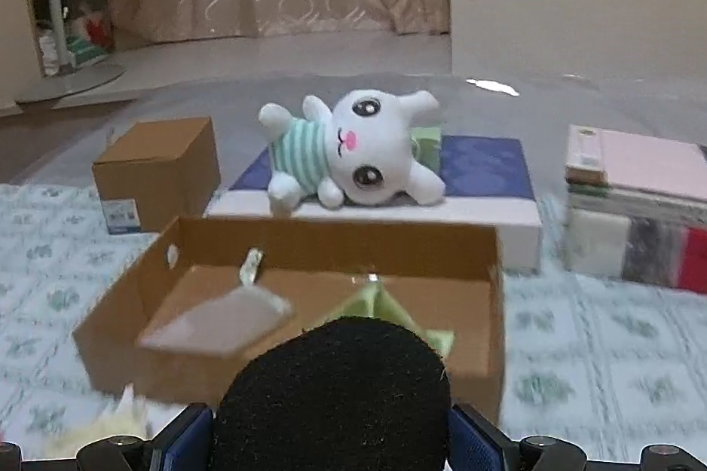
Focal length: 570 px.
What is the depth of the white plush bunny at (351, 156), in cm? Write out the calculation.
Physical size ≈ 11.6 cm
Opposite edges: (348, 93), (354, 202)
Size in the image = √((354 - 348)² + (202 - 93)²) = 109 px
Depth = focal length × physical size / size in the image = 570 × 11.6 / 109 = 60.7 cm
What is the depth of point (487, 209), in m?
0.563
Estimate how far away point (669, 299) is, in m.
0.500
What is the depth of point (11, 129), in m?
1.625
